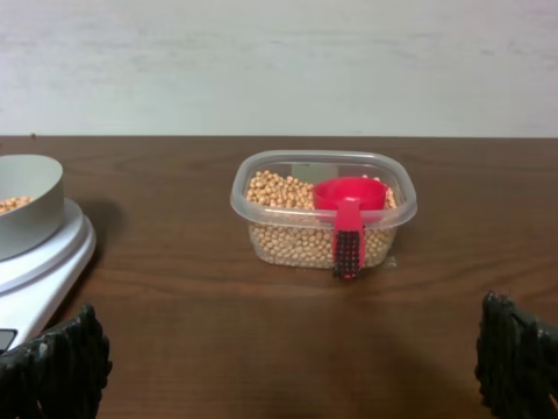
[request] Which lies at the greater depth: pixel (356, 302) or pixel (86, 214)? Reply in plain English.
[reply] pixel (86, 214)
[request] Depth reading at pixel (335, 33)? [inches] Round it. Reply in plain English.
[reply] The depth is 20 inches.
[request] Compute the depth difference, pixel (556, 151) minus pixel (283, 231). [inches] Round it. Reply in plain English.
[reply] Pixel (556, 151) sits 9 inches further back.
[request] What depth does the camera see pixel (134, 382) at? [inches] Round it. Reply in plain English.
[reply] It's roughly 10 inches from the lens.
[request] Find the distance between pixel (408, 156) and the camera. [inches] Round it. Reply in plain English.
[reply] I'd say 21 inches.
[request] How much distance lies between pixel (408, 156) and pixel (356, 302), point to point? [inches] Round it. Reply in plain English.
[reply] About 12 inches, straight-line.
